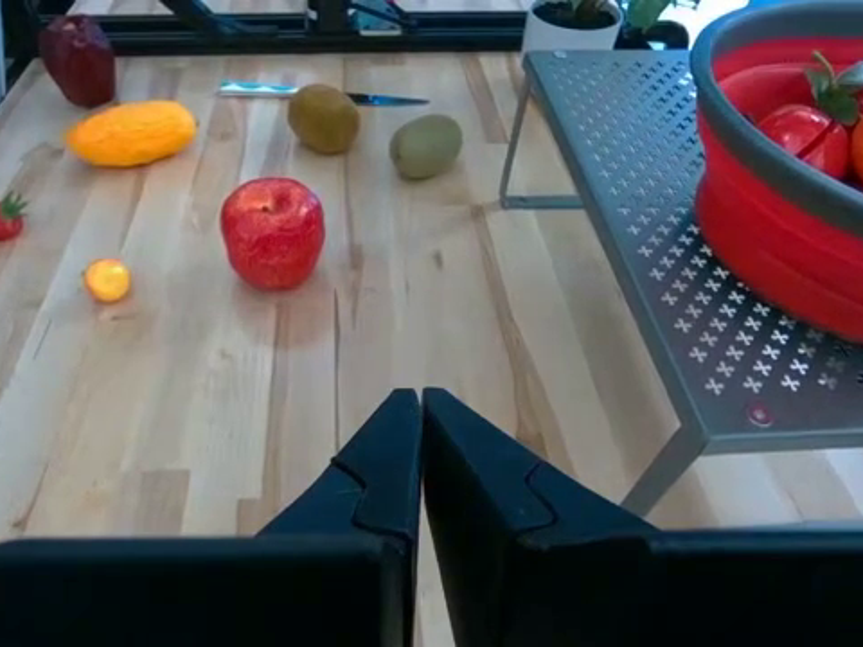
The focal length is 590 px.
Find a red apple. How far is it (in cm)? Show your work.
Location: (274, 209)
Edges: (273, 178), (273, 288)
Size in the image = 288 - 178 = 110 px
Real size ≈ 7.8 cm
Depth = focal length · real size / size in the image = 590 · 7.8 / 110 = 41.8 cm
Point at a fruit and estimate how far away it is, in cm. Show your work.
Location: (141, 132)
Edges: (72, 149), (193, 119)
Size in the image = √((193 - 72)² + (149 - 119)²) = 125 px
Real size ≈ 11.0 cm
Depth = focal length · real size / size in the image = 590 · 11.0 / 125 = 51.9 cm
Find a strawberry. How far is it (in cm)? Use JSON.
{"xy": [2, 214], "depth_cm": 47.7}
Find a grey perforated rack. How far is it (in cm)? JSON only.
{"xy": [777, 387], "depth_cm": 23.1}
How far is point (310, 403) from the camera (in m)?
0.383
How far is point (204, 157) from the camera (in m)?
0.562
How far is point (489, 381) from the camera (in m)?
0.396
